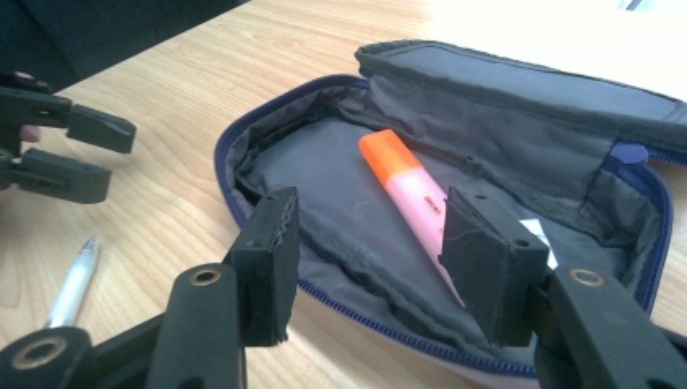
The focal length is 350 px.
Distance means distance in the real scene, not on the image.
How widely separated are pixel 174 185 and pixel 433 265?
183mm

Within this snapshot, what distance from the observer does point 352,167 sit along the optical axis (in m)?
0.221

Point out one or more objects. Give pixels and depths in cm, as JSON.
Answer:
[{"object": "highlighter", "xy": [405, 190], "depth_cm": 18.4}, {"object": "pen", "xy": [72, 284], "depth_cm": 18.9}]

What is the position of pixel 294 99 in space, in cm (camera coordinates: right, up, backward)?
(-3.2, 6.2, -23.1)

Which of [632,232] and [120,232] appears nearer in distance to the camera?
[632,232]

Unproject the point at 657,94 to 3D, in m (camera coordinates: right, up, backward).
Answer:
(0.182, 0.058, -0.203)

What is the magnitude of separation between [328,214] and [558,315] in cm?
14.1

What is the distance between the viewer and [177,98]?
331 mm

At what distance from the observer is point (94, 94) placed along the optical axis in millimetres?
360

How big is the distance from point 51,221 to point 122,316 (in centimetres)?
11.2

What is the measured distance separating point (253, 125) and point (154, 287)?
108mm

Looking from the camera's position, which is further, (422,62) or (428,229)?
(422,62)

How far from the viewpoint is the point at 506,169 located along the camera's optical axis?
0.659ft

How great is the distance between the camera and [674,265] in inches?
6.31

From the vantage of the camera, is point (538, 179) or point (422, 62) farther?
point (422, 62)

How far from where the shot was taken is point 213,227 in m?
0.214

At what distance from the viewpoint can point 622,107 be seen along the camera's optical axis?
0.563 feet

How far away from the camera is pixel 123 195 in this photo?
246 mm
